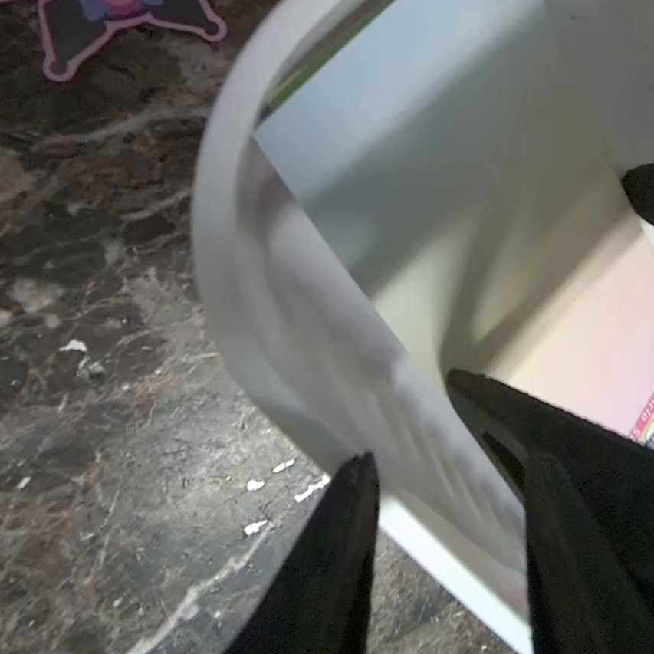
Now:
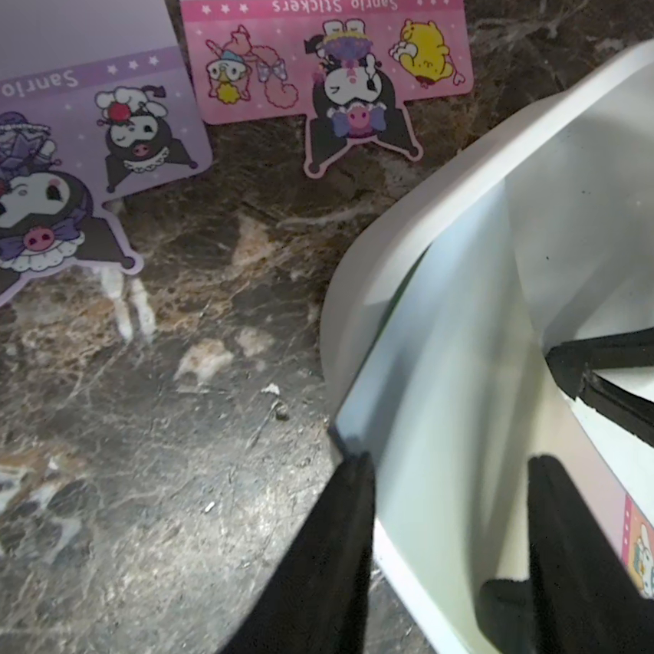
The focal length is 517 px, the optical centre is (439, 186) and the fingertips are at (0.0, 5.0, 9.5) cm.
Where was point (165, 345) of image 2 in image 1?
out of view
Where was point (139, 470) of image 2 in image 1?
out of view
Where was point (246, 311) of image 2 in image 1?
[15, 260]
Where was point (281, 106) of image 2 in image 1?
out of view
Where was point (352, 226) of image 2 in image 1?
[144, 137]
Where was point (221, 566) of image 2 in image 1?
[55, 541]
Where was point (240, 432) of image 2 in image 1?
[43, 398]
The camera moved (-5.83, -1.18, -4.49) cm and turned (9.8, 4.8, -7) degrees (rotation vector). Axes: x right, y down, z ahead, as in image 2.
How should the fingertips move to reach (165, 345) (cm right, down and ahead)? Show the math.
Same point in image 1: out of view, so can't triangulate
Estimated depth ~ 15.0 cm
Right of the camera ~ -8.0 cm
Down from the camera ~ 4.3 cm
From the fingertips = (right, down, depth) - fingertips = (-8.0, 4.3, 15.0) - (0.0, 5.0, 9.5) = (-8.0, -0.7, 5.5) cm
Between the fingers? no
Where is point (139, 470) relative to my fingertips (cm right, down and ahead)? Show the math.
Same point in image 1: out of view, so can't triangulate
Estimated depth ~ 14.8 cm
Right of the camera ~ -8.6 cm
Down from the camera ~ 7.6 cm
From the fingertips = (right, down, depth) - fingertips = (-8.6, 7.6, 14.8) - (0.0, 5.0, 9.5) = (-8.6, 2.6, 5.3) cm
Between the fingers? no
